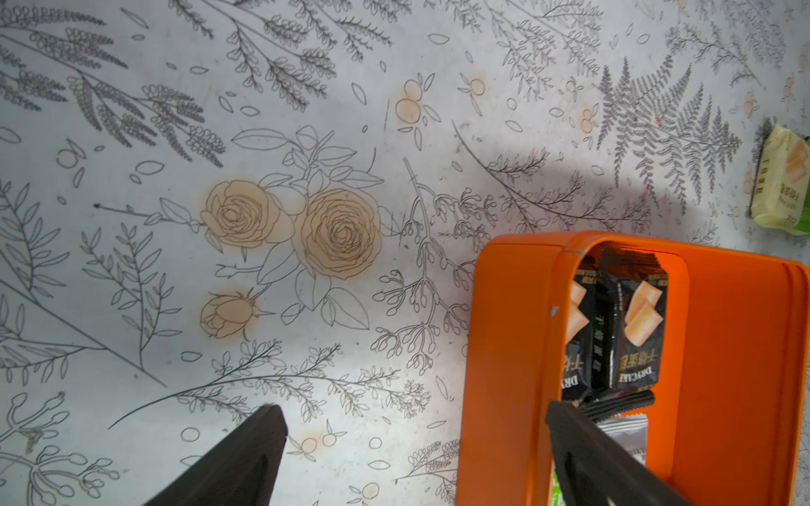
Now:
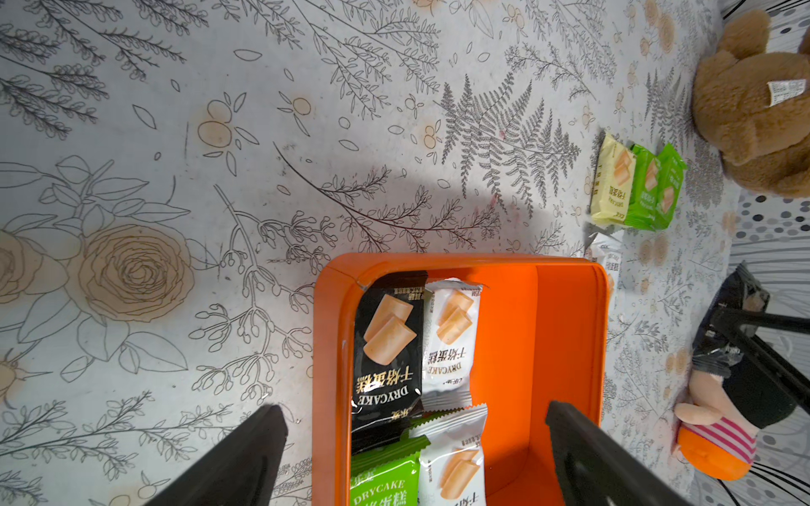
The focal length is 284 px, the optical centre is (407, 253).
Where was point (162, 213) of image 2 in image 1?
[363, 181]
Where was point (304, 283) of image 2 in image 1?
[466, 259]
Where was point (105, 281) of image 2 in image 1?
[318, 238]
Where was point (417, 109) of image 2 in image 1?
[577, 92]
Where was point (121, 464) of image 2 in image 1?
[313, 409]
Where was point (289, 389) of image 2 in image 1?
[446, 365]
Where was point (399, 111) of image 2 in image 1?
[560, 94]
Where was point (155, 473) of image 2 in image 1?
[337, 424]
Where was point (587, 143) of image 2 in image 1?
[749, 134]
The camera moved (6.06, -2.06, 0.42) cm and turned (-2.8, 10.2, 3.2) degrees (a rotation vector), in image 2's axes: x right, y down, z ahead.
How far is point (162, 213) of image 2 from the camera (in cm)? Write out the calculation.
In image 1: (363, 181)
Lens distortion: small
With the camera's turn undone = (363, 181) rotated by (2.8, -10.2, -3.2) degrees = (303, 166)
Shift in x = 303 - 162 = 141 px
Pixels from centre = 303 - 407 = -104 px
Depth = (focal length * move right - pixels from centre * move ahead) / shift = (284 * 6.06 - (-104) * 0.42) / 141 = (1721.04 - (-43.68)) / 141 = 1764.72 / 141 = 12.5 cm
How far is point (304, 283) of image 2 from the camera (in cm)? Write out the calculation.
In image 1: (466, 259)
Lens distortion: small
With the camera's turn undone = (466, 259) rotated by (2.8, -10.2, -3.2) degrees = (414, 243)
Shift in x = 414 - 304 = 110 px
Pixels from centre = 414 - 407 = 7 px
Depth = (focal length * move right - pixels from centre * move ahead) / shift = (284 * 6.06 - 7 * 0.42) / 110 = (1721.04 - 2.94) / 110 = 1718.1 / 110 = 15.6 cm
